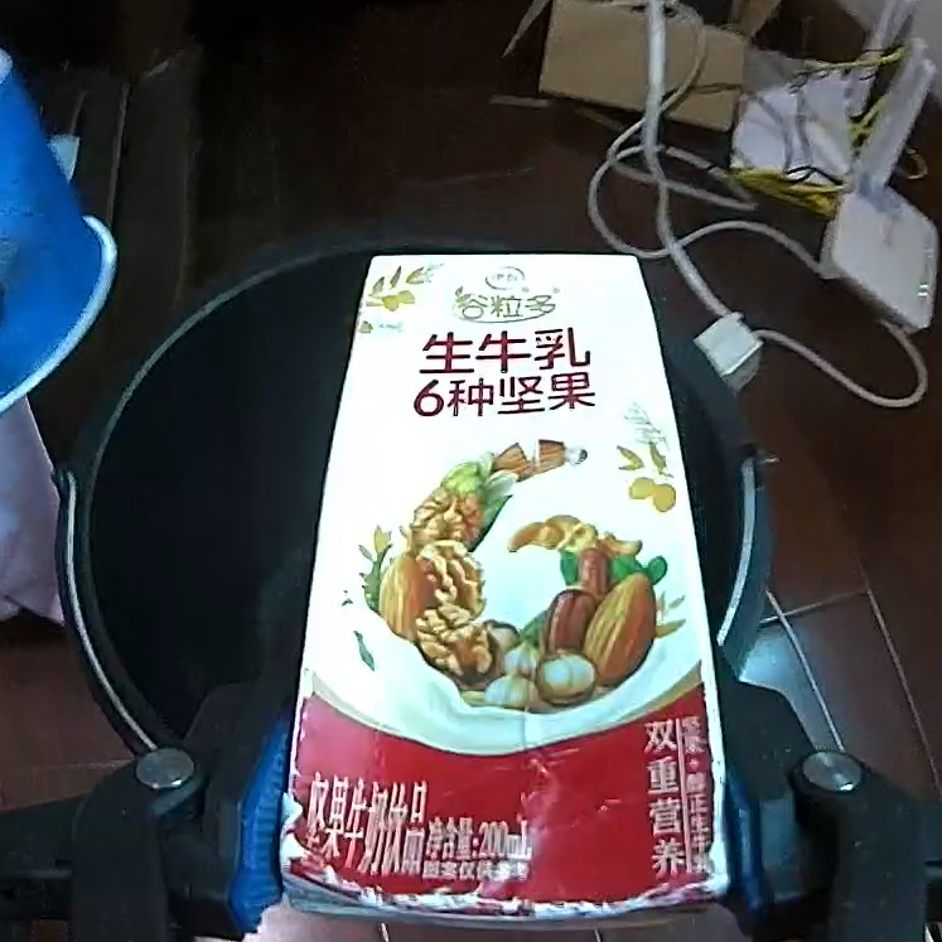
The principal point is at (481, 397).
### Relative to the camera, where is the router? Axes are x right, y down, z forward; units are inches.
(13.2, -6.1, 23.9)

